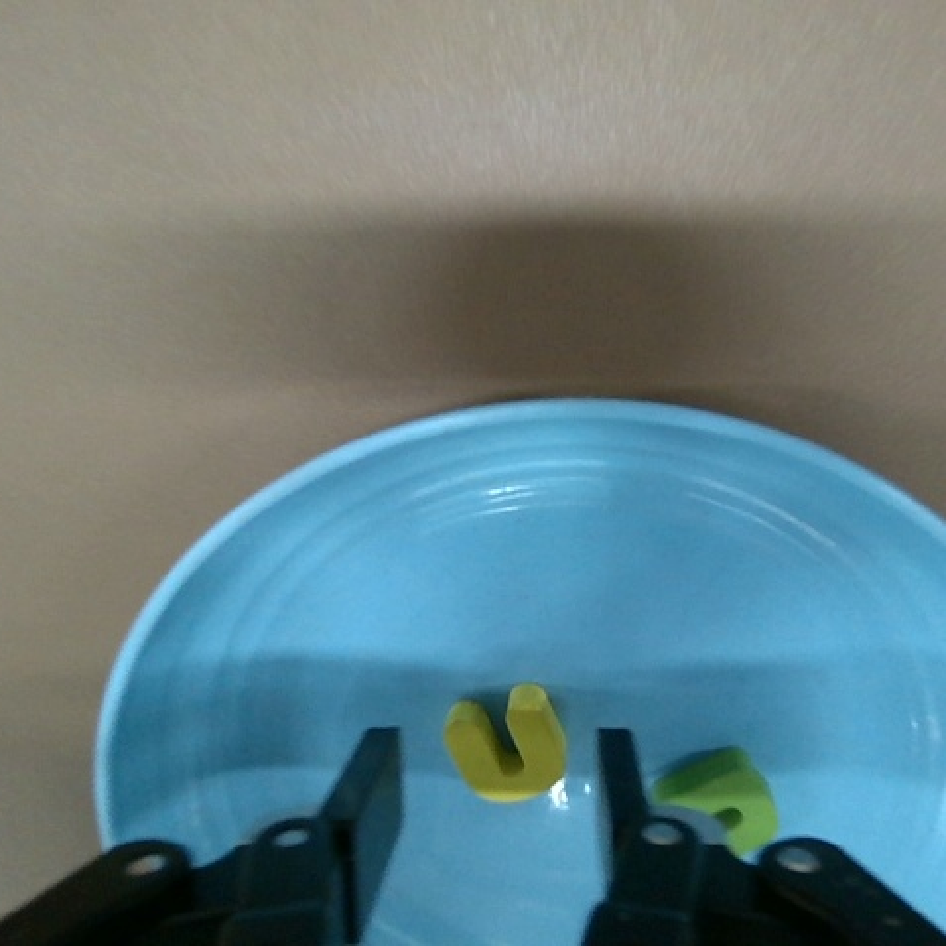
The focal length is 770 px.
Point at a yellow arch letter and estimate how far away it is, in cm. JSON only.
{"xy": [503, 745], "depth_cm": 17.1}
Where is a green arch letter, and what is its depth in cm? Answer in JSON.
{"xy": [734, 795], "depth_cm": 16.7}
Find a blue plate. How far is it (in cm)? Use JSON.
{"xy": [598, 535], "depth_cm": 15.1}
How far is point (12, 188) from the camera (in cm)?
13.8
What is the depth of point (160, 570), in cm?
16.5
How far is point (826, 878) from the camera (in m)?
0.103
